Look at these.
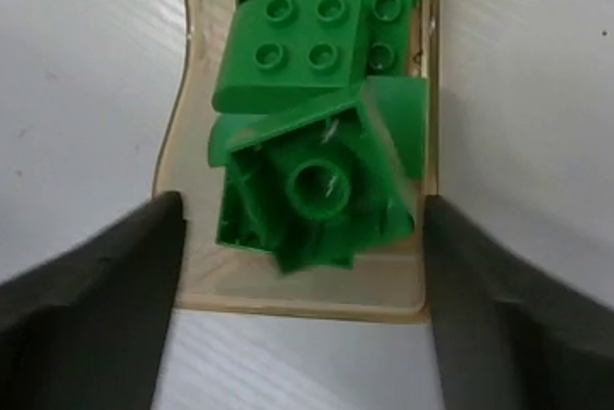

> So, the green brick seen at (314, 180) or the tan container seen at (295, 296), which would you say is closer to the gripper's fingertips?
The green brick
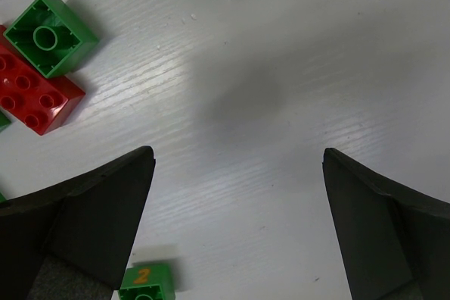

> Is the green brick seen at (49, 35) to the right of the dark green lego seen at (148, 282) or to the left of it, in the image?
Left
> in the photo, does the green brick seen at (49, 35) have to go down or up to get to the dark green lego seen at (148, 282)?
Down
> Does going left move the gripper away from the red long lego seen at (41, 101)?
No
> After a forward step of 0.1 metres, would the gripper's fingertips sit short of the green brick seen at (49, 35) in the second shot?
No
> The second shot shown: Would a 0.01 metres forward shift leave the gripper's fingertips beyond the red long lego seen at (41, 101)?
No
